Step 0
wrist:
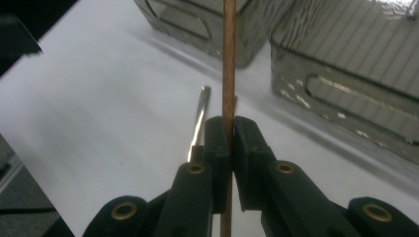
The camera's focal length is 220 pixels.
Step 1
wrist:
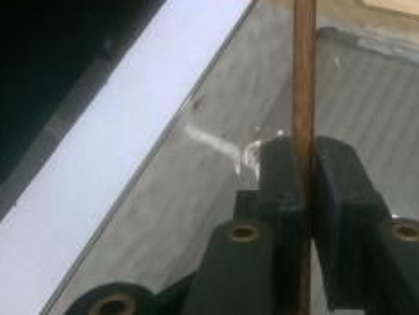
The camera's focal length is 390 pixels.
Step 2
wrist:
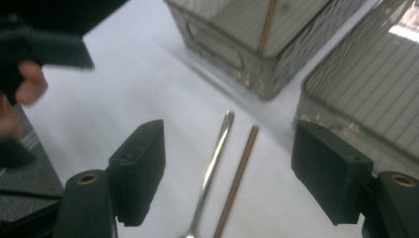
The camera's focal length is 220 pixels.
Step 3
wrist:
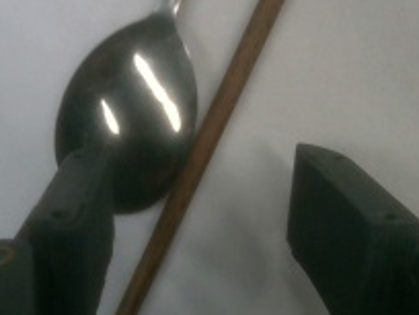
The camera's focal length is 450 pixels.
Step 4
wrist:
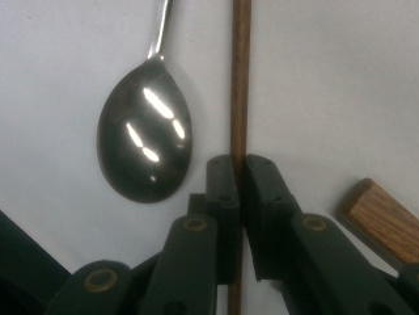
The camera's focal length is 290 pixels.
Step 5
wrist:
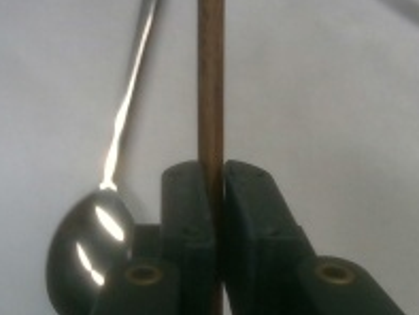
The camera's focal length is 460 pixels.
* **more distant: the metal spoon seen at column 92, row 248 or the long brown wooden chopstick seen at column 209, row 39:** The metal spoon
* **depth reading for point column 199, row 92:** 0.09 m
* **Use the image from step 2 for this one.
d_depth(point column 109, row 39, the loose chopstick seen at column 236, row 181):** 0.13 m
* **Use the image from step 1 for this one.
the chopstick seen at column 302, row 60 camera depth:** 0.09 m
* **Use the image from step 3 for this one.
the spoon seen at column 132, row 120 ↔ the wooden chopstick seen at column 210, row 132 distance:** 0.02 m
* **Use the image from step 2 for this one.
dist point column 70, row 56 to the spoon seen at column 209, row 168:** 0.16 m
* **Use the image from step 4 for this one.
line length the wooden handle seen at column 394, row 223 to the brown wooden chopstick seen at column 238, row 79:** 0.08 m
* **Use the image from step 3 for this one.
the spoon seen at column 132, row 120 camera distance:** 0.12 m
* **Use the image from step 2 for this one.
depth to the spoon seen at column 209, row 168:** 0.23 m
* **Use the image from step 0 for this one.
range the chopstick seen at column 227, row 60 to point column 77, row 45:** 0.31 m
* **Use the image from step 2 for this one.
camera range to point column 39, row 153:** 1.12 m
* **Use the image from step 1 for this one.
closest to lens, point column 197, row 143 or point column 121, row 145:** Point column 197, row 143
